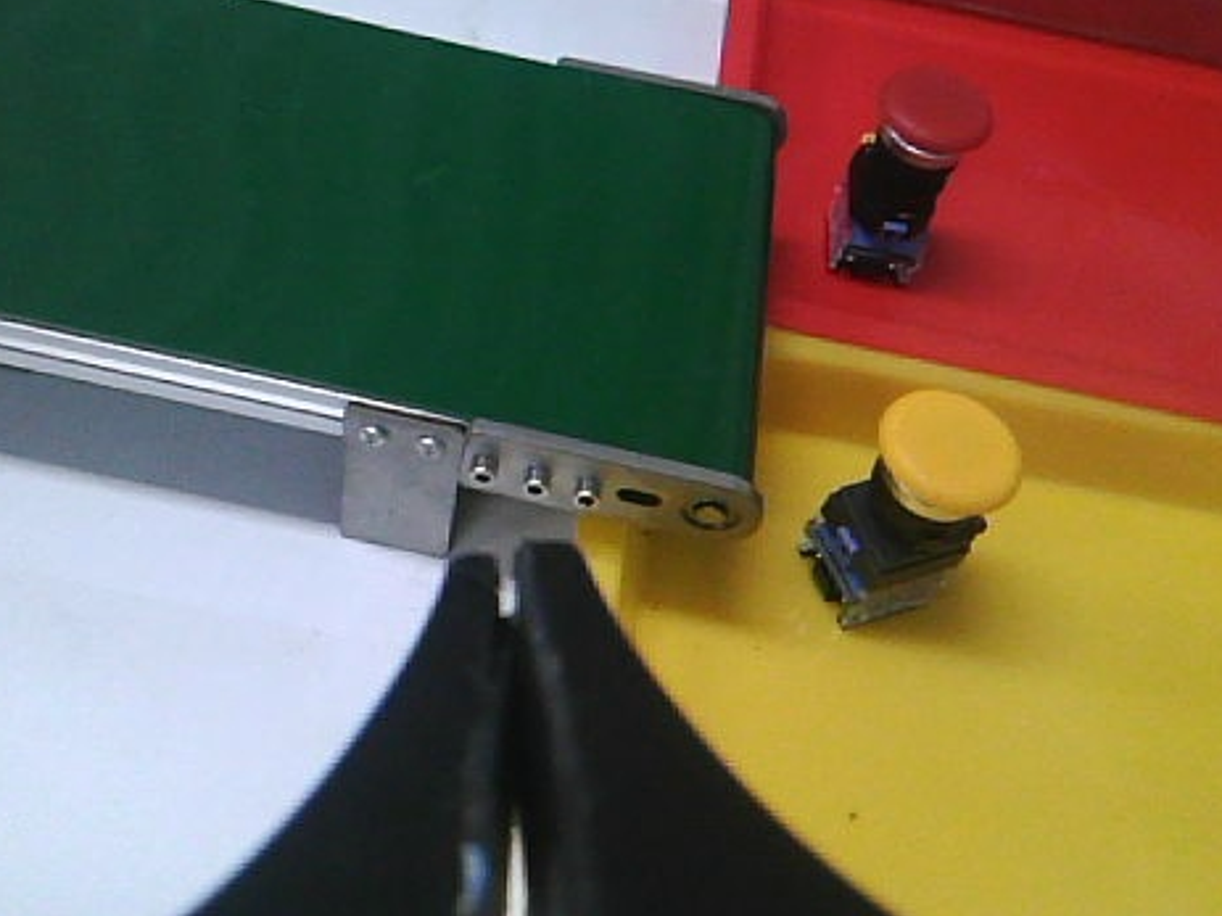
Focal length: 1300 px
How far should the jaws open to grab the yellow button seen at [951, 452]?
~3.6 centimeters
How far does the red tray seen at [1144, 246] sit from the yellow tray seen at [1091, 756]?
~21.7 centimeters
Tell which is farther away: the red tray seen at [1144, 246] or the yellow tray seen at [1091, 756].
The red tray
